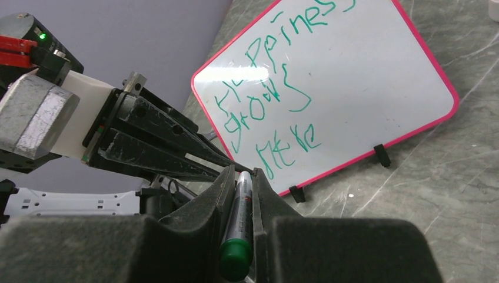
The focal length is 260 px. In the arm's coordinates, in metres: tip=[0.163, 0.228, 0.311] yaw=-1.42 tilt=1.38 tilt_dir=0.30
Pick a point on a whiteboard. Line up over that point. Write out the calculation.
Whiteboard: pixel (325, 85)
Going straight down, the gripper lands at: (386, 227)
Offset right in the image ≈ -0.019 m
Offset up in the image ≈ 0.198 m
Image right, in the arm's axes = (cos(yaw), sin(yaw)) = (cos(-1.42), sin(-1.42)) = (0.150, -0.989)
Image up, in the arm's axes = (-sin(yaw), cos(yaw)) = (0.989, 0.150)
Move = offset right * image right + offset up * image up = -0.019 * (0.150, -0.989) + 0.198 * (0.989, 0.150) = (0.193, 0.048) m
Goal = tip + move = (0.163, 0.228) + (0.193, 0.048) = (0.356, 0.276) m
Distance to move = sqrt(0.193^2 + 0.048^2) = 0.199 m
Lined up before the move (within 0.02 m)? 0.199 >= 0.02, so no
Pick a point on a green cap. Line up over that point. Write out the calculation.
Green cap: pixel (236, 253)
Going straight down, the gripper lands at: (386, 227)
Offset right in the image ≈ 0.038 m (measured parallel to the ground, though from here the point appears left of the landing spot)
Offset up in the image ≈ -0.046 m
Image right, in the arm's axes = (cos(yaw), sin(yaw)) = (cos(-1.42), sin(-1.42)) = (0.150, -0.989)
Image up, in the arm's axes = (-sin(yaw), cos(yaw)) = (0.989, 0.150)
Move = offset right * image right + offset up * image up = 0.038 * (0.150, -0.989) + (-0.046) * (0.989, 0.150) = (-0.040, -0.044) m
Goal = tip + move = (0.163, 0.228) + (-0.040, -0.044) = (0.123, 0.184) m
Distance to move = sqrt((-0.040)^2 + (-0.044)^2) = 0.059 m
Lined up before the move (within 0.02 m)? 0.059 >= 0.02, so no
